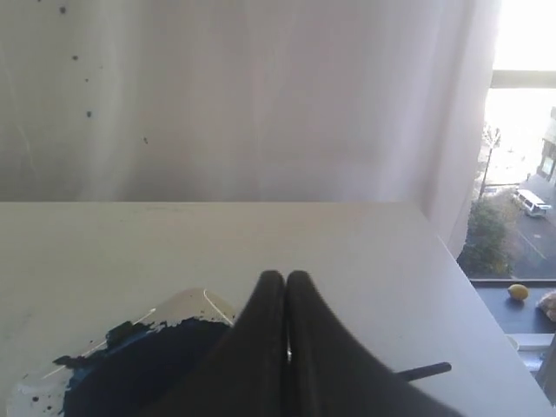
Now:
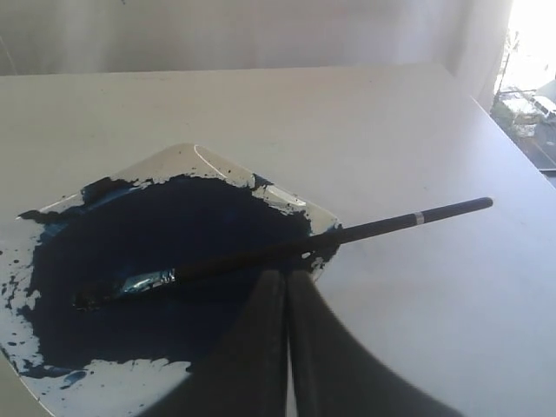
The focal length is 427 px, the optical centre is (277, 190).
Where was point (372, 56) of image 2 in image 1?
[357, 189]
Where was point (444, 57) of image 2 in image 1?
[419, 193]
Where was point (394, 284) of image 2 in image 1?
out of view
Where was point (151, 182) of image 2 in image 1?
[165, 325]
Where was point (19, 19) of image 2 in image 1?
[51, 152]
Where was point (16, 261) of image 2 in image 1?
[49, 408]
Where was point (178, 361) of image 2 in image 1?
out of view
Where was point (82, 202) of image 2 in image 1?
[106, 346]
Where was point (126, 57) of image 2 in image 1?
[142, 186]
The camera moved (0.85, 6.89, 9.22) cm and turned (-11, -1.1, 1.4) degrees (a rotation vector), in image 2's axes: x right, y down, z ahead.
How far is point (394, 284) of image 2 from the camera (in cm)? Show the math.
Match in image 1: out of view, so can't triangulate
Depth ≈ 32.3 cm
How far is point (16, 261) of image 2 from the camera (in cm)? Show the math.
Match in image 1: (49, 408)
Lens distortion: small
Without the rotation = (49, 408) rotated by (11, 1.1, -1.4) degrees = (80, 316)
Disparity in x = 80 − 16 = 64 px
Pixels from centre = 80 − 277 = -197 px
Depth = (focal length × move right − pixels from centre × move ahead) / disparity = (427 × 0.85 − (-197) × 9.22) / 64 = (362.95 − (-1816.34)) / 64 = 2179.29 / 64 = 34.1 cm
